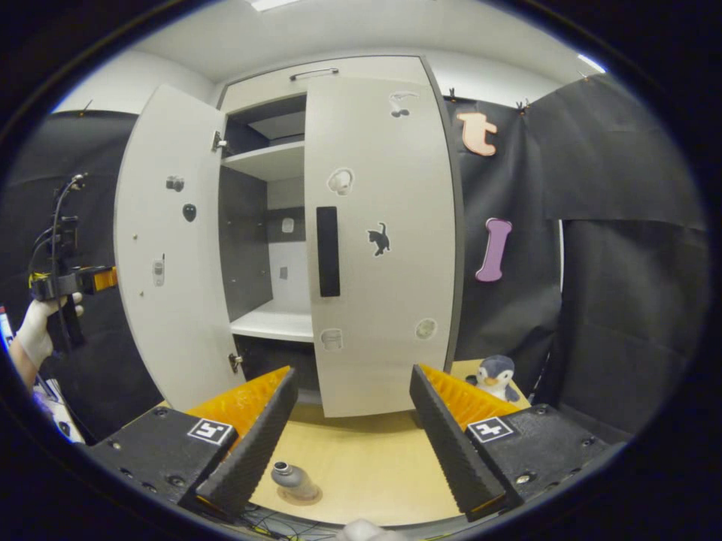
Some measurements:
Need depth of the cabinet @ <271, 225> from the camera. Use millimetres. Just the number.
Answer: 717
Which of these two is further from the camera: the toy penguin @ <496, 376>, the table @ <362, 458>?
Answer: toy penguin
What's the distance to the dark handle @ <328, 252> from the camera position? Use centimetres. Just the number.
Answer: 38.2
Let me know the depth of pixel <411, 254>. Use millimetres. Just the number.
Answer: 401
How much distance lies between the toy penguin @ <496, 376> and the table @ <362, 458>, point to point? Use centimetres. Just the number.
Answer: 39.7
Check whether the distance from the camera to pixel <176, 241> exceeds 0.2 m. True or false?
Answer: True
